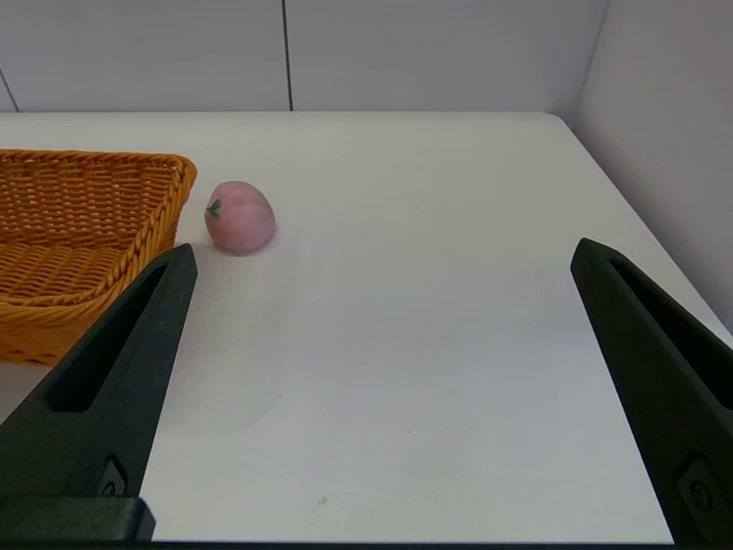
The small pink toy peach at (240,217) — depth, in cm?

approximately 40.5 cm

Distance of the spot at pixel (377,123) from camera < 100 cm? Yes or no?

yes

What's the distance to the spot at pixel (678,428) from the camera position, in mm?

approximately 85 mm

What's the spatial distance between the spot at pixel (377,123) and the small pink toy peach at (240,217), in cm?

approximately 31.1 cm

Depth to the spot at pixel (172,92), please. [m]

approximately 0.661 m

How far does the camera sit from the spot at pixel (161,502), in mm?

approximately 251 mm

